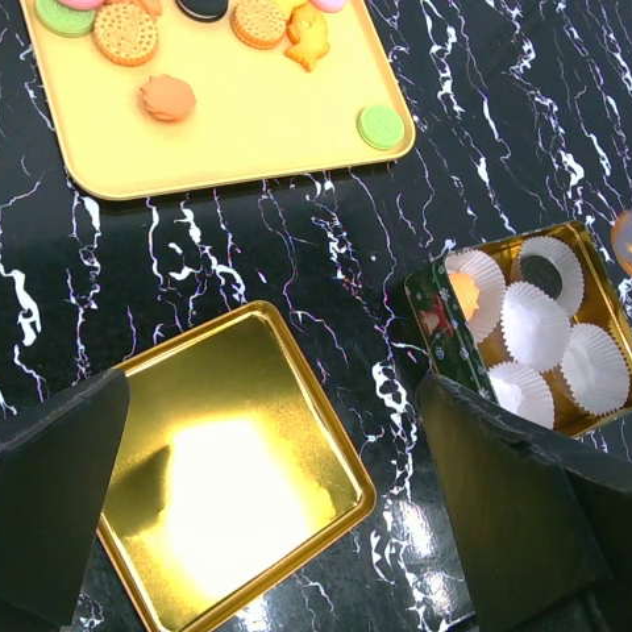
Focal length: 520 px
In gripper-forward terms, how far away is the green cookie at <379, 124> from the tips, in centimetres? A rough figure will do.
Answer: 36
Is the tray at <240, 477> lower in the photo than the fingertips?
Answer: yes
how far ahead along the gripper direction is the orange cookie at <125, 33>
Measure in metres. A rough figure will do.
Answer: 0.35
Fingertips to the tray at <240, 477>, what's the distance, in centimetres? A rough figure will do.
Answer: 22
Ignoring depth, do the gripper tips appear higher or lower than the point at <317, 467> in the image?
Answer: higher
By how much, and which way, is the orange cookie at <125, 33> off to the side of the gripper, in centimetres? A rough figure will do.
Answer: left by 12
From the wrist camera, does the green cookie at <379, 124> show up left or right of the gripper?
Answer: right
